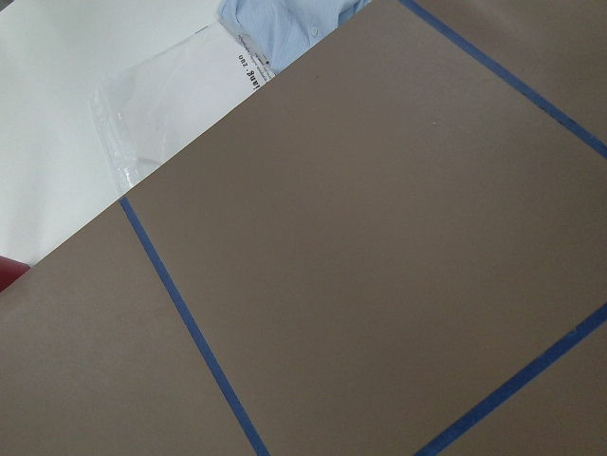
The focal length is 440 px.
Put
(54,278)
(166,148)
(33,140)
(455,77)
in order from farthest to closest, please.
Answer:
(33,140), (166,148), (54,278), (455,77)

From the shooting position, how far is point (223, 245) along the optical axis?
1.533 feet

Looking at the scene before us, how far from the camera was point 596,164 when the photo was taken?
0.391 metres

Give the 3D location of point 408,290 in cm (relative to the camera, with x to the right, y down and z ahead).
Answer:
(9.5, 5.5, 40.1)

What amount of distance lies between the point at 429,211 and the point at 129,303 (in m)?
0.327

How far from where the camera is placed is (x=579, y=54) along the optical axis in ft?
1.406

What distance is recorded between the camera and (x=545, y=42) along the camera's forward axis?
0.442 m

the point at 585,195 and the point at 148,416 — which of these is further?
the point at 148,416

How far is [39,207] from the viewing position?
2.282 feet

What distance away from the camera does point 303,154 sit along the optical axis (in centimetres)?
47.7

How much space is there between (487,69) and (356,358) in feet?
1.041

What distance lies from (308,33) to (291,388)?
479 millimetres

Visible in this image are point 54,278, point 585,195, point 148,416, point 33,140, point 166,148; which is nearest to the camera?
point 585,195

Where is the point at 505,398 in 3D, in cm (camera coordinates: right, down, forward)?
(16.2, 13.5, 35.3)

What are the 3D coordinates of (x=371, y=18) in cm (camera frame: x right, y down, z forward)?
(7.9, -24.4, 50.9)

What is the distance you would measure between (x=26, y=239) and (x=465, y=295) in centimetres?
64.5

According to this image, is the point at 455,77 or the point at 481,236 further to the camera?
the point at 455,77

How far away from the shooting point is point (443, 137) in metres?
0.440

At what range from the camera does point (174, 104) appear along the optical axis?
0.686 metres

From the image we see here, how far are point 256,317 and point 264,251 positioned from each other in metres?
0.068

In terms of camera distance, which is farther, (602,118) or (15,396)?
(15,396)

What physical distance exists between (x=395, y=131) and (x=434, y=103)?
0.050 m

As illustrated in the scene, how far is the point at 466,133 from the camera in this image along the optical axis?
434 mm
